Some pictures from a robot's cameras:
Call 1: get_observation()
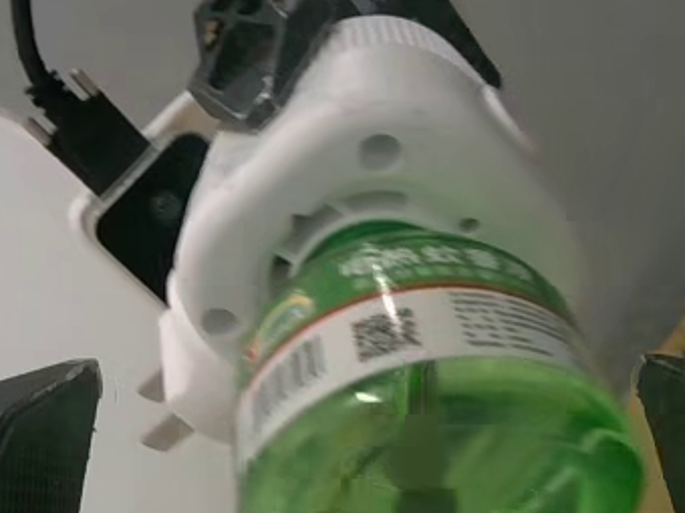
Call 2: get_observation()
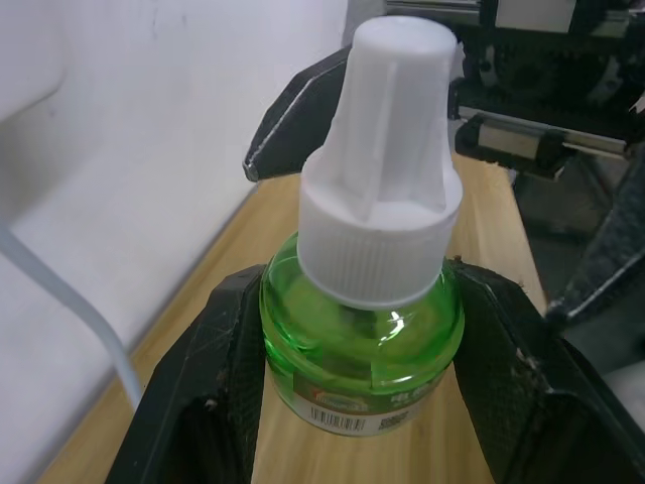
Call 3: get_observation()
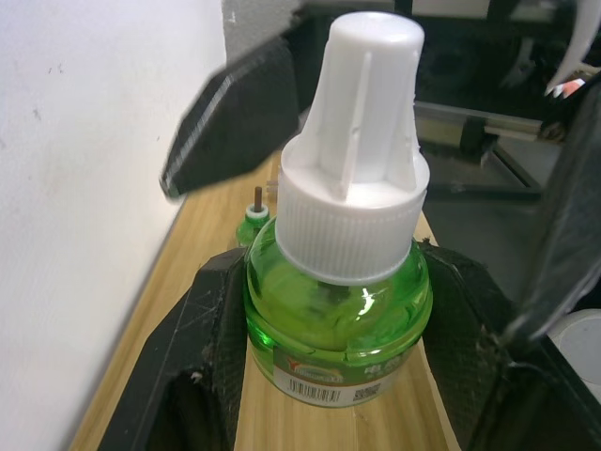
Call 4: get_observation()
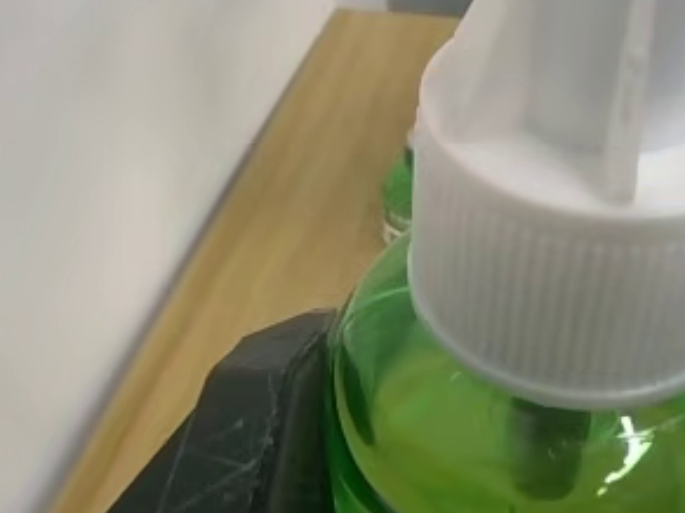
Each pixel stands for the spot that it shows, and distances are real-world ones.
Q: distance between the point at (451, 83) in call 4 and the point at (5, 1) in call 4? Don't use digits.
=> twenty-three centimetres
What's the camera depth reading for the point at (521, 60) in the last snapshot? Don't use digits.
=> six centimetres
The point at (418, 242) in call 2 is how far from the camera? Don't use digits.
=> six centimetres
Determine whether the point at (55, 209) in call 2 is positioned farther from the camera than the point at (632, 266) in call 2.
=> yes
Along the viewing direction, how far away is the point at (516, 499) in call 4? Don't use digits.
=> seven centimetres
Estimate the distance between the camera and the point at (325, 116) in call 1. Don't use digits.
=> twelve centimetres
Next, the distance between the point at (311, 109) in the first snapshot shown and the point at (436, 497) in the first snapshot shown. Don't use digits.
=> six centimetres
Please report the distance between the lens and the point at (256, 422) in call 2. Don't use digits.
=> eight centimetres
